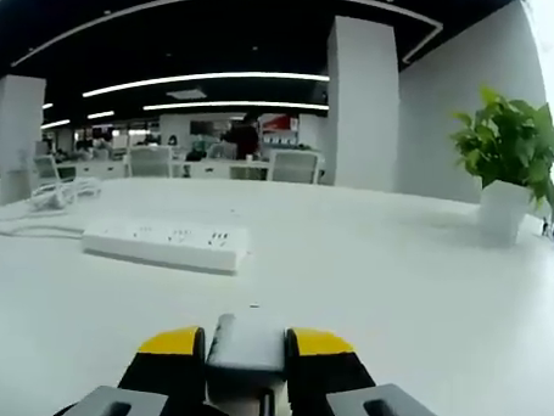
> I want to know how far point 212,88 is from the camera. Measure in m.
4.80 m.
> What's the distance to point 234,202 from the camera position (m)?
0.60 m.
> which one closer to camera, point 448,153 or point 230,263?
Point 230,263.
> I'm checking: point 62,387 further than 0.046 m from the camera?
Yes.
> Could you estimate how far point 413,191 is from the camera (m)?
3.07 m.
